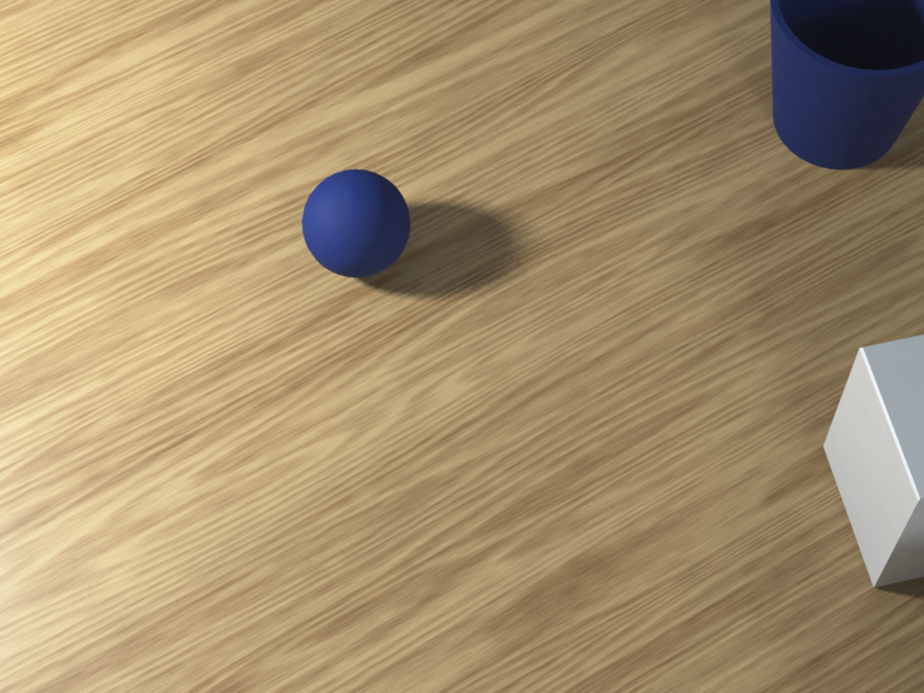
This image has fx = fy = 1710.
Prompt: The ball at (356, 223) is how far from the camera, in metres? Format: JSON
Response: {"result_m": 0.652}

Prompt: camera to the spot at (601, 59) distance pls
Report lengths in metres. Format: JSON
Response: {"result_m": 0.737}

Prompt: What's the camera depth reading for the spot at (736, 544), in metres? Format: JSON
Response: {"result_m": 0.627}

